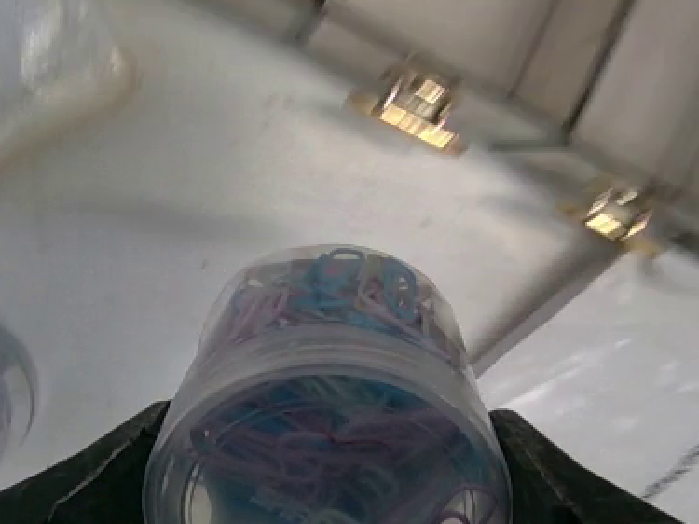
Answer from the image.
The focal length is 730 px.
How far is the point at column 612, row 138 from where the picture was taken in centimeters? 27.9
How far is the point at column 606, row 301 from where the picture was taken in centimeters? 27.1
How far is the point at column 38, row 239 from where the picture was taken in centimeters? 25.0
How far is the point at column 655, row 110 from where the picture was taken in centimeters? 28.1
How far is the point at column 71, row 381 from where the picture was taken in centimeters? 25.8
